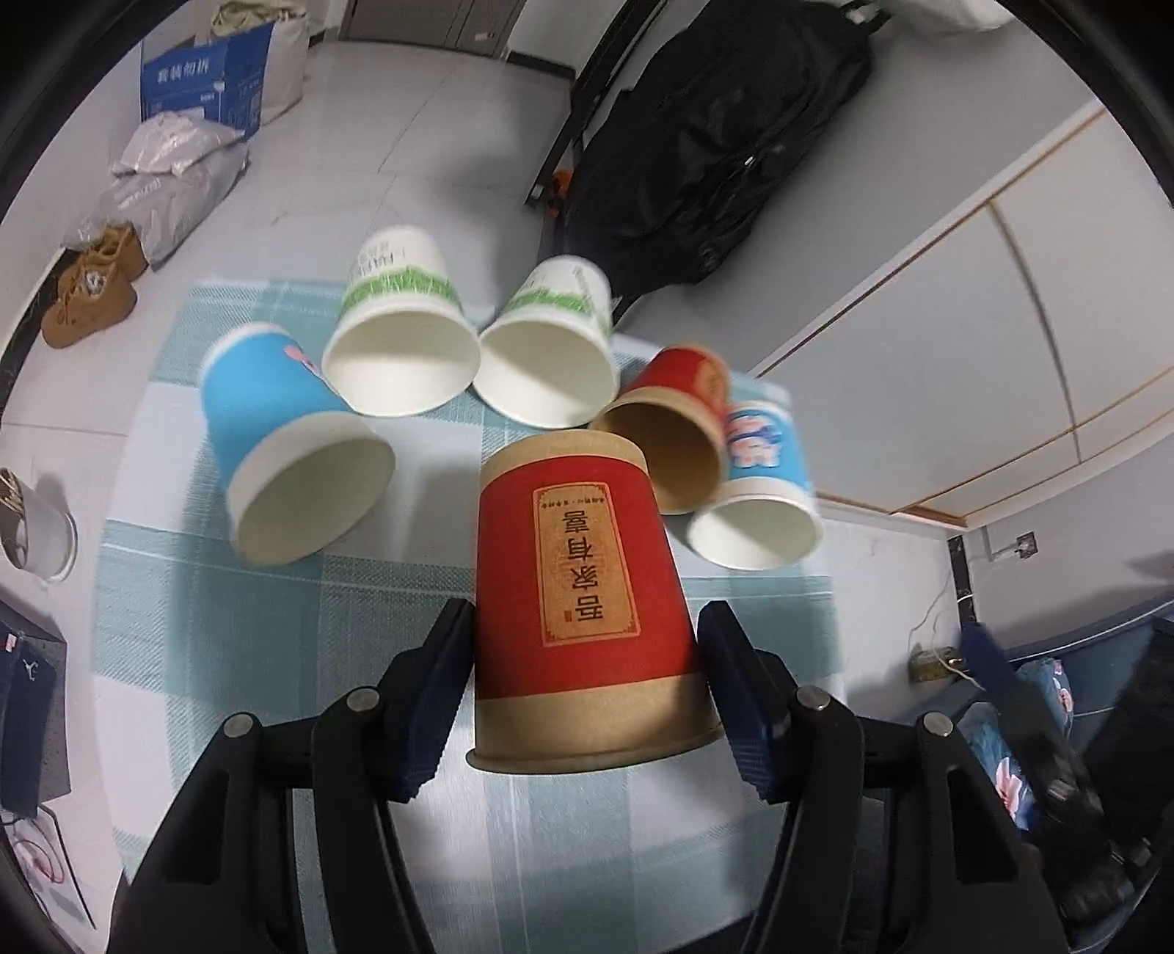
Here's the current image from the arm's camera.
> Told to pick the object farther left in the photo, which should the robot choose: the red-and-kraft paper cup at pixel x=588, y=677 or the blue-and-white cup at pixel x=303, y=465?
the blue-and-white cup
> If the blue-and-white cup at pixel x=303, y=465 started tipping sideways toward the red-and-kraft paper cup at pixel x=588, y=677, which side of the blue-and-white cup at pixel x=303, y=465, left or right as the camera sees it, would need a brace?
right
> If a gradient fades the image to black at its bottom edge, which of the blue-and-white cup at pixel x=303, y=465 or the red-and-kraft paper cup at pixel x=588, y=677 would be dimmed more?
the red-and-kraft paper cup
